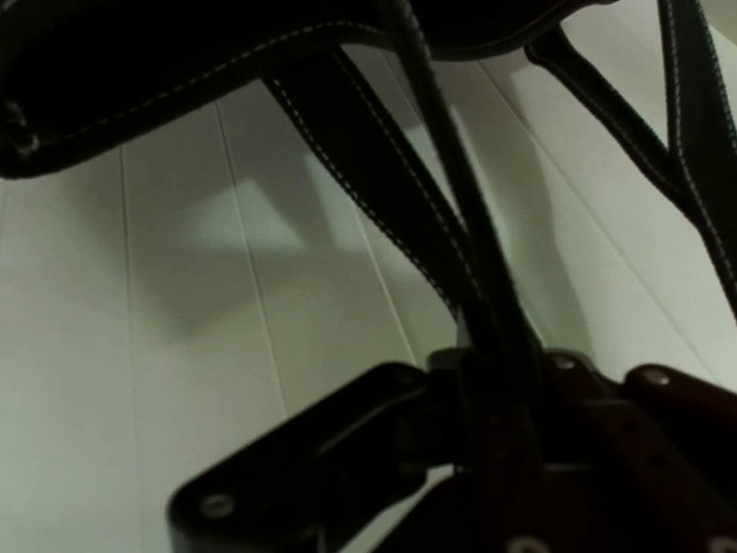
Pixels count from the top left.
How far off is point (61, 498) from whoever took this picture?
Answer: 29.9 centimeters
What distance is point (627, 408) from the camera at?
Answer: 10.1 centimeters
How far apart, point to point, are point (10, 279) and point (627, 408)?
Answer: 40.2 centimeters
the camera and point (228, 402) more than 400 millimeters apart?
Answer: nope
